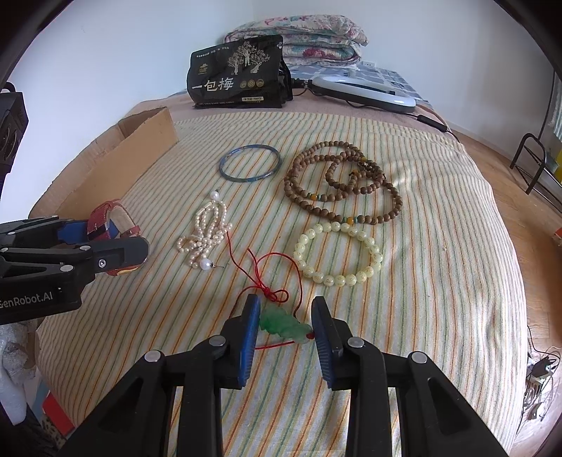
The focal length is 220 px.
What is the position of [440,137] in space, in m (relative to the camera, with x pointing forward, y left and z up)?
(0.269, -0.275, 0.186)

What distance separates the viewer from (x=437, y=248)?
0.497ft

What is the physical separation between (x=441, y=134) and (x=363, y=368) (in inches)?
17.64

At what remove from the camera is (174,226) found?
0.183 meters

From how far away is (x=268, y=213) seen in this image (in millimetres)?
184

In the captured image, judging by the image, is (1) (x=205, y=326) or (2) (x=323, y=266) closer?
(1) (x=205, y=326)

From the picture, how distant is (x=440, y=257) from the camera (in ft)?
0.480

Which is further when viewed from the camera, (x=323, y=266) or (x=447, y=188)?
(x=447, y=188)

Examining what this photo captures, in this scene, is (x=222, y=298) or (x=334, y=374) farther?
(x=222, y=298)

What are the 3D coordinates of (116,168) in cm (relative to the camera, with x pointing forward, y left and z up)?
(19.0, 19.9, 9.0)

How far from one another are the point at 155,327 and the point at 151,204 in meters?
0.140

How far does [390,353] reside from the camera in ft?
0.359

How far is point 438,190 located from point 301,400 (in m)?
0.241

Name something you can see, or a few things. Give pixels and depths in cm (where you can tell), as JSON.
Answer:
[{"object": "red cord", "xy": [267, 292]}, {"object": "pale bead bracelet", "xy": [339, 254]}, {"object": "cable", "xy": [432, 122]}, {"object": "black snack bag", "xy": [239, 75], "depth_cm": 33.2}, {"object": "brown bead necklace", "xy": [342, 183]}, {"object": "blue bangle", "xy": [250, 163]}]

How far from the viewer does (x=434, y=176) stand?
0.668ft

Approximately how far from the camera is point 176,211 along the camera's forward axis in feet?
0.636

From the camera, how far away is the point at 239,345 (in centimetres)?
7.9

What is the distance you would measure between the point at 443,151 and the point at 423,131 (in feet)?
0.269
